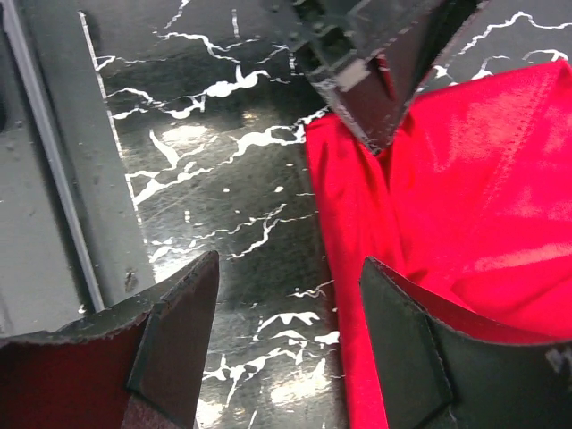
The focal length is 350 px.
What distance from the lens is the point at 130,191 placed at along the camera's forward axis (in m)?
0.197

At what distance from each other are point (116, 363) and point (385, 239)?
14.5cm

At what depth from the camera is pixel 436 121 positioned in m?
0.192

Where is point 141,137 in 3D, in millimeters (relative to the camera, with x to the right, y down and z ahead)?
(-83, -46, 195)

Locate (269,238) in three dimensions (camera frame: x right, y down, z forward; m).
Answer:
(-0.012, 0.011, 0.203)

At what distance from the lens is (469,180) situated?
0.625 feet

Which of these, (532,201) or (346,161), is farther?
(532,201)

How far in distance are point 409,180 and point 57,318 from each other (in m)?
0.214

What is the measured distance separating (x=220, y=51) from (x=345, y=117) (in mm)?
97

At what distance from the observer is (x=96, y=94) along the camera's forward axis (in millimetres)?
192

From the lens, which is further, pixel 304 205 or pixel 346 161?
pixel 304 205

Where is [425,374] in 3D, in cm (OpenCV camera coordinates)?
(3.0, 3.5, 7.7)

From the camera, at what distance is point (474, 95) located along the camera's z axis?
18.8cm

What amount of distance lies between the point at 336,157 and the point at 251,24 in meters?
0.092

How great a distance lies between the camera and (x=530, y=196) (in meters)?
0.211

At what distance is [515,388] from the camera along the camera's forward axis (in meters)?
0.052

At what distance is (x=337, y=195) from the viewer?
181 mm

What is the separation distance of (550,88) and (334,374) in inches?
7.74

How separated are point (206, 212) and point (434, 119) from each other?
13.8 centimetres

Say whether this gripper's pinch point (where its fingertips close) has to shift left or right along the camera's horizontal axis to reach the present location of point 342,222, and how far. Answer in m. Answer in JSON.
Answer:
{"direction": "right", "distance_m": 0.029}

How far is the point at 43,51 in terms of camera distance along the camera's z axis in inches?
7.47

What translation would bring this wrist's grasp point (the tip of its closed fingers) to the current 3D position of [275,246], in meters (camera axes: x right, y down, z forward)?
(-0.006, -0.003, 0.055)

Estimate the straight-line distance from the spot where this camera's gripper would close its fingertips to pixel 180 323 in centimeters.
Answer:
5.8

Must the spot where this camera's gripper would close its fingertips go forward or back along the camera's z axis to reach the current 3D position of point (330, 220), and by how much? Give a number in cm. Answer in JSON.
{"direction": "forward", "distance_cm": 3.6}
